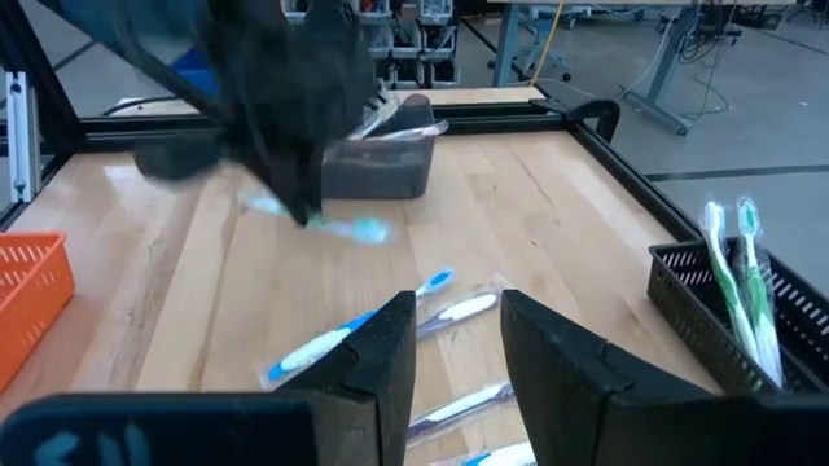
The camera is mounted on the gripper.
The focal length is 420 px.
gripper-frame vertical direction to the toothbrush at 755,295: Down
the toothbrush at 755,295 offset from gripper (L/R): Right: 28 cm
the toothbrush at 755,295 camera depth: 35 cm
